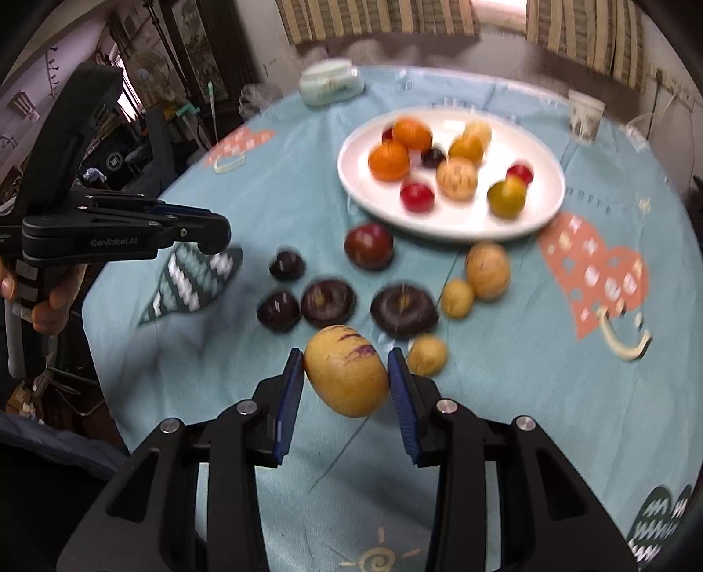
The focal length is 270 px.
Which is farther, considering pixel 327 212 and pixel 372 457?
pixel 327 212

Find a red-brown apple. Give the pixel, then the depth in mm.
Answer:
(368, 245), 210 mm

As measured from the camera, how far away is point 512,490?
0.153ft

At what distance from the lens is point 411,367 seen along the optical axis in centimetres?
16.8

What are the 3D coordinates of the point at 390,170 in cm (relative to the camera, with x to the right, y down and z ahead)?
(4.3, -12.0, 25.7)

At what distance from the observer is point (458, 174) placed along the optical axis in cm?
22.3

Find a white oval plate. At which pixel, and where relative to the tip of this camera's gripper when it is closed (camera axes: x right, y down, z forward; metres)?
(544, 212), offset (0.177, -0.105, 0.062)

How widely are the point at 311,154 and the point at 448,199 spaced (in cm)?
21.4

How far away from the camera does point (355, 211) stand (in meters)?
0.268

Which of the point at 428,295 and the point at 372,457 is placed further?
the point at 428,295

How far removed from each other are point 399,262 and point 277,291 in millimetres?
106

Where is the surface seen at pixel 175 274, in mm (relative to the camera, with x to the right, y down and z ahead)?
(-212, -16, 285)

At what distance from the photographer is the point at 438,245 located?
8.91 inches

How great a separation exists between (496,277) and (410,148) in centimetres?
16.9

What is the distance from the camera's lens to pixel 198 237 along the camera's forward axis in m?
0.154

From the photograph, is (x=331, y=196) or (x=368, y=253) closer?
(x=368, y=253)

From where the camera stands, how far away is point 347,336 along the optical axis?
114mm

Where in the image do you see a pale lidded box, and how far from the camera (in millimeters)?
(330, 83), 408 millimeters

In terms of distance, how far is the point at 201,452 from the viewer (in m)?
0.061

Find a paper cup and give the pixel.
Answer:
(584, 115)

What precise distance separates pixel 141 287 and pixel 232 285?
0.564 ft
